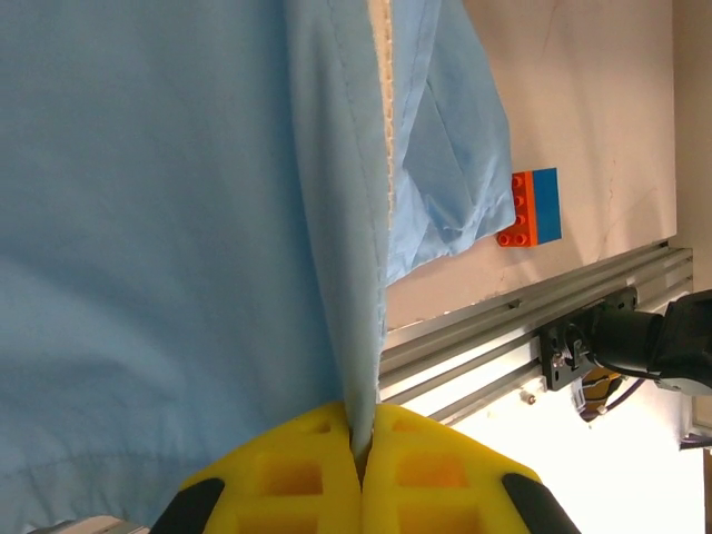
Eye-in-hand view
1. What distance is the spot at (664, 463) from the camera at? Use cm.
64.3 centimeters
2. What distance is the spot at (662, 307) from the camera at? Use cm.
61.4 centimeters
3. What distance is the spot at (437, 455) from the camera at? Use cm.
7.2 centimeters
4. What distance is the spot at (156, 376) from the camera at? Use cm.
21.9 centimeters
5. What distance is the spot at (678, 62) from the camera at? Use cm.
62.4 centimeters
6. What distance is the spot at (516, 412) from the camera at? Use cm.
42.0 centimeters
